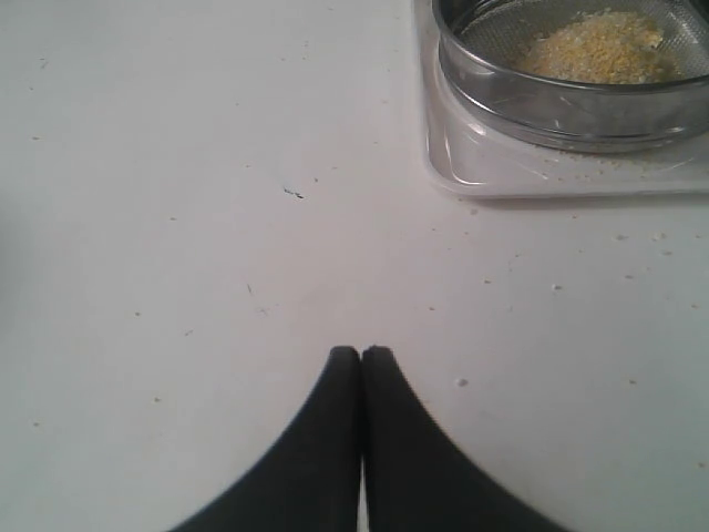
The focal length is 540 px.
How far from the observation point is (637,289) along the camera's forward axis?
0.26 metres

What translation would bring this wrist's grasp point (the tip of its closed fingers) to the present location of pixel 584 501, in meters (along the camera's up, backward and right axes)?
(-0.061, -0.077, 0.081)

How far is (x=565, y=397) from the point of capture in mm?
223

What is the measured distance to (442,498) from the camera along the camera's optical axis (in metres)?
0.07

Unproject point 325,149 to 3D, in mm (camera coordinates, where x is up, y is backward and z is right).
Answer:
(58, -340, -17)

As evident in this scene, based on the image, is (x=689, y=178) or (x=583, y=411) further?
(x=689, y=178)

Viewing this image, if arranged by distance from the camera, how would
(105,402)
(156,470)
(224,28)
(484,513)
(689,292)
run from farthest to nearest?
(224,28) > (689,292) > (105,402) > (156,470) > (484,513)

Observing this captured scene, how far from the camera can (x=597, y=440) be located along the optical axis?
211 millimetres

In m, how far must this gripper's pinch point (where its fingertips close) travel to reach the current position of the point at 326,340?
0.13

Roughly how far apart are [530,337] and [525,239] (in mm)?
60

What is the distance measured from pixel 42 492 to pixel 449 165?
0.823 ft

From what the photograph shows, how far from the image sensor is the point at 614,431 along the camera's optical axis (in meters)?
0.21

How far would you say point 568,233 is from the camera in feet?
0.93

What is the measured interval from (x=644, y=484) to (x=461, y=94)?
0.23 meters

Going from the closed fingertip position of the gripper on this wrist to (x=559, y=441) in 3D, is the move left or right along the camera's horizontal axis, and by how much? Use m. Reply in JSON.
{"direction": "right", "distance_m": 0.078}

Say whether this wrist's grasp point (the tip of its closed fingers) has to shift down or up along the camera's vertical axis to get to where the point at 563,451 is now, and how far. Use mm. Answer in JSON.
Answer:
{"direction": "down", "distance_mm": 48}

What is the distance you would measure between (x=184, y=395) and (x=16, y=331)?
0.308 feet

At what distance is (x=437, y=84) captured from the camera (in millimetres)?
373

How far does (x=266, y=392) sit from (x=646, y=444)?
0.493ft

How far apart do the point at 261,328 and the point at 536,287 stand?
0.13 m

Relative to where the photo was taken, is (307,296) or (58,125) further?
(58,125)

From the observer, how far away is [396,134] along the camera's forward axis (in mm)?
346

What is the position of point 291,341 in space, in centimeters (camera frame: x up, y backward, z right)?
(-4.6, -24.7, -2.8)

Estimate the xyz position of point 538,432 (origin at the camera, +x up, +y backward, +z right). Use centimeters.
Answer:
(-7.5, -21.4, 7.3)

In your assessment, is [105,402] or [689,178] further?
[689,178]

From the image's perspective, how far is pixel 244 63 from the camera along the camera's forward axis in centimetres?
41.2

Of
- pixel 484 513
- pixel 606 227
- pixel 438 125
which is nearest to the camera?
pixel 484 513
